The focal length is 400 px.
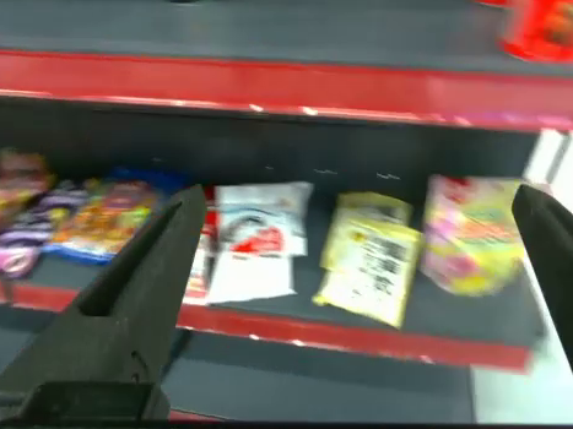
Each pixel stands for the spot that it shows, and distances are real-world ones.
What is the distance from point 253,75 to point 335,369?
837 millimetres

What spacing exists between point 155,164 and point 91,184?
5.41 inches

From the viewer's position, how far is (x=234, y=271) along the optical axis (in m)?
0.698

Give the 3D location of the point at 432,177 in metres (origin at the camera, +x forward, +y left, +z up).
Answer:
(0.774, -0.289, 0.073)

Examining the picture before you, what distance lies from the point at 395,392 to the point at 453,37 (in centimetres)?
84.2

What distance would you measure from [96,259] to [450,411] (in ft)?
2.692

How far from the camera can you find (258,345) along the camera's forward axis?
1.065 m

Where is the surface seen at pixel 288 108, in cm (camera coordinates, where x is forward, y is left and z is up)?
(34.9, -0.4, 9.0)

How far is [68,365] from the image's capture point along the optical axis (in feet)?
0.235

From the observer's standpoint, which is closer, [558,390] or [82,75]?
[82,75]

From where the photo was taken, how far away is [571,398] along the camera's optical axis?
1.016m

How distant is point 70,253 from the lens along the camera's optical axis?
0.763 m

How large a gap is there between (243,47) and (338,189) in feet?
1.700

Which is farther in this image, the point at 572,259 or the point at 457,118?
the point at 457,118

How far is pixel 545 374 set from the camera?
1058 millimetres

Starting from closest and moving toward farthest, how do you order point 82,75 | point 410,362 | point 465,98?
point 465,98, point 82,75, point 410,362

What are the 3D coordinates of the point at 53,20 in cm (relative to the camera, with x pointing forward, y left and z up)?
(47.8, 25.5, 21.5)

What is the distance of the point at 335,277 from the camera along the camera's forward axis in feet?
2.187

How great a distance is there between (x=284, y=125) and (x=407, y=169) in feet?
0.835

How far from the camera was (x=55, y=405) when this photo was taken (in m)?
0.066

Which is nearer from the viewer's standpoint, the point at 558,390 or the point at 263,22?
the point at 263,22

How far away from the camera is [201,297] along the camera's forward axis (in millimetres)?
686

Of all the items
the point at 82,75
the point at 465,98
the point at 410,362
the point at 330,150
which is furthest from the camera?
the point at 410,362
